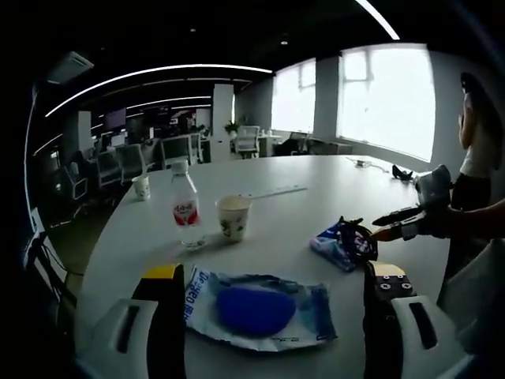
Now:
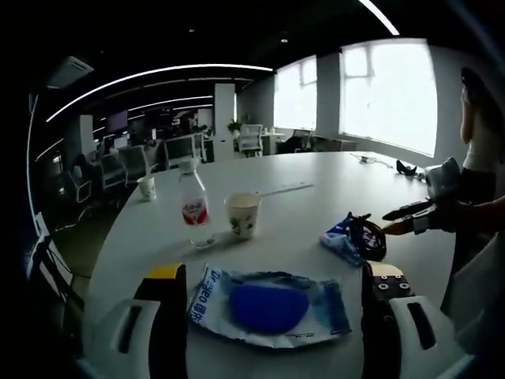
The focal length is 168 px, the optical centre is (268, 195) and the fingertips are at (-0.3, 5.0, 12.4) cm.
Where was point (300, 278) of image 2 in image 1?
[288, 282]
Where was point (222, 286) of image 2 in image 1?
[210, 287]
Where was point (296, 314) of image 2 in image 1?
[282, 318]
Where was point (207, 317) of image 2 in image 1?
[193, 317]
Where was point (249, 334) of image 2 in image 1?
[234, 336]
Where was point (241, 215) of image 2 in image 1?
[232, 217]
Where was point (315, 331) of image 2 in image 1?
[300, 335]
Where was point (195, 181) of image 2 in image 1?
[186, 182]
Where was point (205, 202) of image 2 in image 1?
[196, 204]
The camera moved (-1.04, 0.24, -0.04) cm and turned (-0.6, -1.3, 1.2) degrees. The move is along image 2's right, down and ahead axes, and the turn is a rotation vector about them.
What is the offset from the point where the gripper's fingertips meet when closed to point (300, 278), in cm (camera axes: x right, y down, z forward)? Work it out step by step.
In image 1: (288, 282)
Lens distortion: small
Without the rotation = (288, 282) rotated by (0.6, 1.3, -1.2) degrees = (294, 280)
Parallax in x = 294 − 300 = -6 px, too small to triangulate
Estimated depth ≈ 24.0 cm
Right of the camera ≈ 5.0 cm
Down from the camera ≈ 13.2 cm
Offset = (right, down, depth) − fingertips = (5.0, 13.2, 24.0) − (-0.3, 5.0, 12.4) = (5.3, 8.2, 11.6) cm
Would closing now pinch that exact spot? no
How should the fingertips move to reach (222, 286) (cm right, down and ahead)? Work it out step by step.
In image 1: (210, 287)
Lens distortion: too large to triangulate
Estimated depth ≈ 21.8 cm
Right of the camera ≈ -7.0 cm
Down from the camera ≈ 13.6 cm
Offset = (right, down, depth) − fingertips = (-7.0, 13.6, 21.8) − (-0.3, 5.0, 12.4) = (-6.7, 8.6, 9.4) cm
Would closing now pinch that exact spot? no
